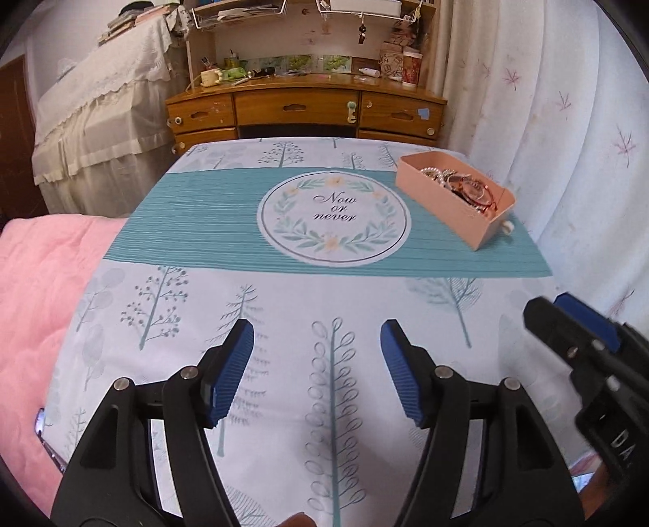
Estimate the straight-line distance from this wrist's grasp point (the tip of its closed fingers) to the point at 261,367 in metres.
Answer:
0.105

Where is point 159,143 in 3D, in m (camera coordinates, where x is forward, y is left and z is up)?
(1.168, 0.947, 0.674)

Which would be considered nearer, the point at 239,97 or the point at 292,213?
the point at 292,213

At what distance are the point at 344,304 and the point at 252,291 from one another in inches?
3.79

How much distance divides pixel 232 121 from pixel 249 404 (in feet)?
4.078

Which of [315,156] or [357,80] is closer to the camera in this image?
[315,156]

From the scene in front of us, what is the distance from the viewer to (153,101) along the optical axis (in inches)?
40.89

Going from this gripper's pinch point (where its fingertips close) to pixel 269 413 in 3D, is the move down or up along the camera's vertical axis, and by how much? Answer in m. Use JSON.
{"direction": "down", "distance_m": 0.094}

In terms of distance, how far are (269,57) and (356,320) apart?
188.5 cm

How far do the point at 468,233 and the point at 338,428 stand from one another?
285mm

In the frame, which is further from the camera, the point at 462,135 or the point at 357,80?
the point at 357,80

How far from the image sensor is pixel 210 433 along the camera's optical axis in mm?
153

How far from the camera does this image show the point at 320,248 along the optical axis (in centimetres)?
29.3

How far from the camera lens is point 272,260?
28.2cm

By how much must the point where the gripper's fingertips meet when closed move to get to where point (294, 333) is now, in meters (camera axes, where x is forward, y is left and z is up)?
(0.093, 0.021, -0.038)

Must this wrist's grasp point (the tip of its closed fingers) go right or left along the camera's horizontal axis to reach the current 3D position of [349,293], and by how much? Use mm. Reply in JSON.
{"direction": "right", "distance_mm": 33}

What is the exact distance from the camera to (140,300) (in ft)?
0.781

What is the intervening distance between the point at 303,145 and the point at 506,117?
23.40 inches

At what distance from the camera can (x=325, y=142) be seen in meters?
0.519

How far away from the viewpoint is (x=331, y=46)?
126.6 centimetres

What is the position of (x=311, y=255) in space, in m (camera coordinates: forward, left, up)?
(0.286, 0.007, 0.000)

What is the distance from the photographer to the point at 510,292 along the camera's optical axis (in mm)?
254

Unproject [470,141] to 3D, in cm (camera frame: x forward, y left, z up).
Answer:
(71.1, -55.5, 41.3)

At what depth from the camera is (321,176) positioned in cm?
40.9

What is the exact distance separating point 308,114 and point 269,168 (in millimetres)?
748

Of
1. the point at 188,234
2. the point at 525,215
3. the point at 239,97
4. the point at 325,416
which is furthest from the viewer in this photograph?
the point at 239,97

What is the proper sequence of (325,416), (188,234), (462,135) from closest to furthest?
(325,416) < (188,234) < (462,135)
